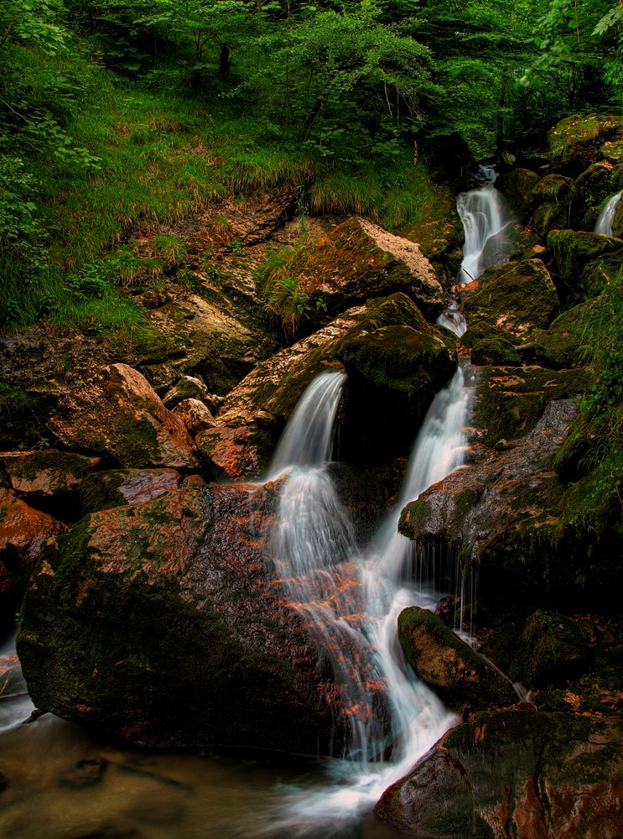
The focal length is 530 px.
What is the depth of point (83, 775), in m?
3.609
